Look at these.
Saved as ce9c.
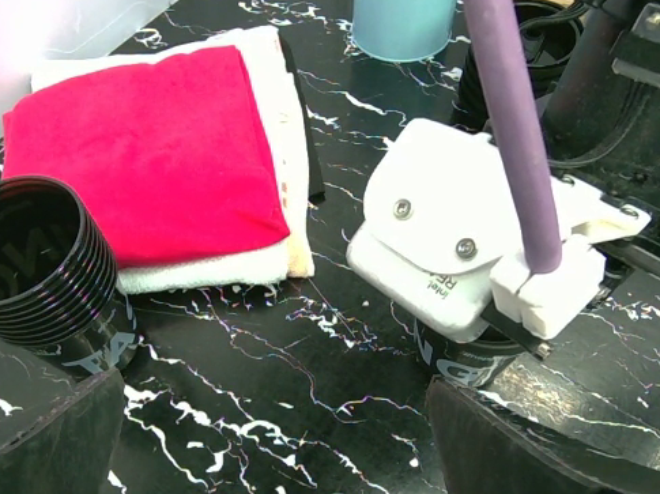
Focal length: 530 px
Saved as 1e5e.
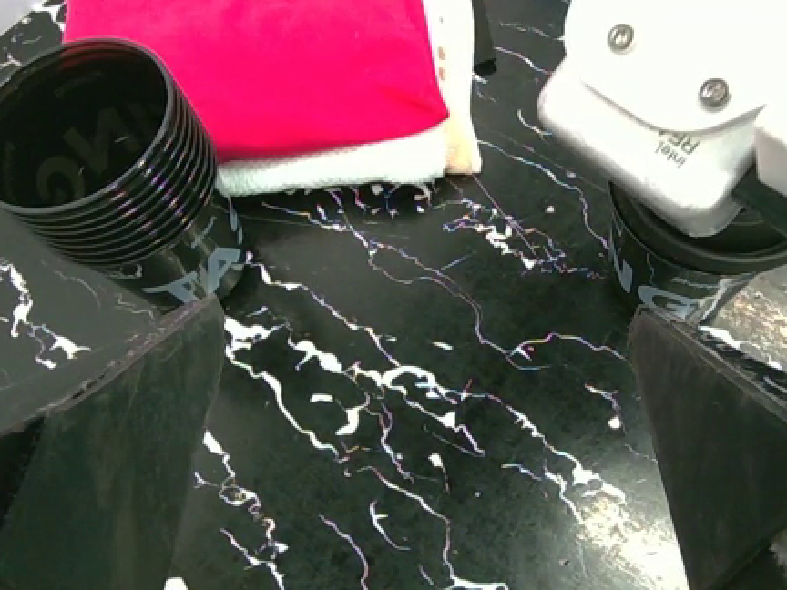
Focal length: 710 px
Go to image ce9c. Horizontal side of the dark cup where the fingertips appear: right
